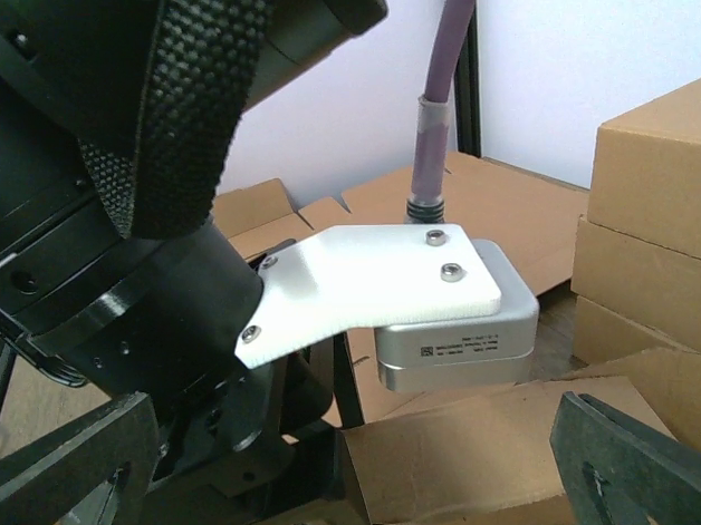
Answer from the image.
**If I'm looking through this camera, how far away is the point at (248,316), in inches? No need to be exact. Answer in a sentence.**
The point at (248,316) sits 5 inches from the camera.

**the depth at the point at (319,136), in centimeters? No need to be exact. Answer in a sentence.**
Relative to the camera, the point at (319,136) sits at a depth of 66 centimeters.

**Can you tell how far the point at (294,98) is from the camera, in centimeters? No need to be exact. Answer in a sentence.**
From the viewpoint of this photo, the point at (294,98) is 62 centimeters away.

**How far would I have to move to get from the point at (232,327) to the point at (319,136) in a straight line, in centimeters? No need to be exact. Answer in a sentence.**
The Euclidean distance from the point at (232,327) to the point at (319,136) measures 58 centimeters.

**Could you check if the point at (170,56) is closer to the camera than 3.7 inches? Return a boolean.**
True

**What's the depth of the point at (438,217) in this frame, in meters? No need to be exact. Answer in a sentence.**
The z-distance from the camera to the point at (438,217) is 0.14 meters.

